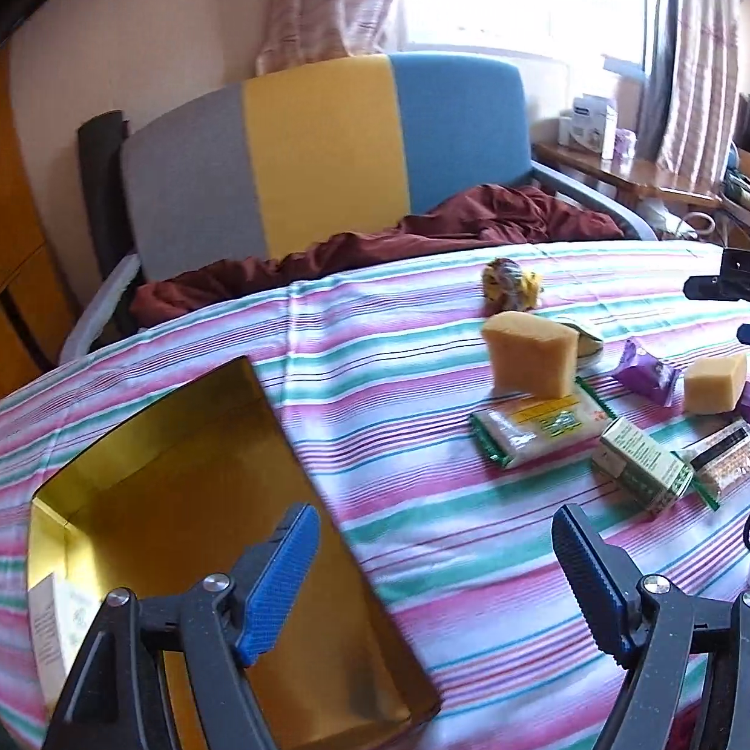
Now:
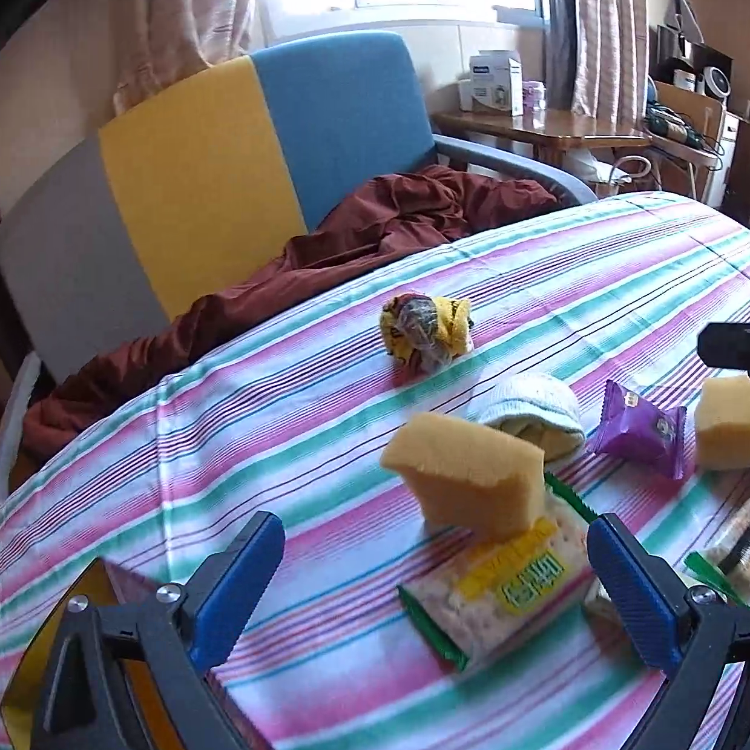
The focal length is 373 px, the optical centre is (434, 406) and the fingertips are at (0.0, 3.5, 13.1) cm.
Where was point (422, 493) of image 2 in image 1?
[500, 353]
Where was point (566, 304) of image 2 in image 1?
[610, 298]
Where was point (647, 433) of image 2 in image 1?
[648, 371]
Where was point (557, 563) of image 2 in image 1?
[577, 419]
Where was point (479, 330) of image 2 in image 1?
[545, 298]
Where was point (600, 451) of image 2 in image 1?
[616, 377]
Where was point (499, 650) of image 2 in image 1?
[529, 466]
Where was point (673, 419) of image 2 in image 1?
[669, 371]
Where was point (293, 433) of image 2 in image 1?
[408, 327]
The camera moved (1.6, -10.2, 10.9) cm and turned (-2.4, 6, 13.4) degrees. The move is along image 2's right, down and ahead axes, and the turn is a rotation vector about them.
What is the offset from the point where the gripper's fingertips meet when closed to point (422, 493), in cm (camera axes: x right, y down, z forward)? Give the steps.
Match in image 1: (500, 353)
Lens distortion: small
With the camera's turn undone = (500, 353) rotated by (2.4, -6, -13.4) degrees = (445, 328)
Parallax in y = 328 − 493 = -165 px
Pixels from centre = 328 − 406 = -78 px
Depth = (focal length × move down − pixels from centre × move ahead) / parallax = (373 × (-10.2) − (-78) × 10.9) / (-165) = (-3804.6 − (-850.2)) / (-165) = -2954.4 / (-165) = 17.9 cm
Right of the camera = (x − centre x) × depth / focal length = (422 − 434) × 17.9 / 373 = -0.6 cm
Down from the camera = (y − centre y) × depth / focal length = (493 − 406) × 17.9 / 373 = 4.2 cm
Offset = (right, down, depth) − fingertips = (-0.6, 4.2, 17.9) − (0.0, 3.5, 13.1) = (-0.6, 0.7, 4.8) cm
Would closing now pinch that exact spot? no
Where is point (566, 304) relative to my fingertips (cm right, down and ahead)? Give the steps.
Match in image 1: (610, 298)
Lens distortion: too large to triangulate
Depth by eye ≈ 32.2 cm
Right of the camera ≈ 12.3 cm
Down from the camera ≈ -9.5 cm
Offset = (right, down, depth) − fingertips = (12.3, -9.5, 32.2) − (0.0, 3.5, 13.1) = (12.3, -13.0, 19.1) cm
Would closing now pinch that exact spot? no
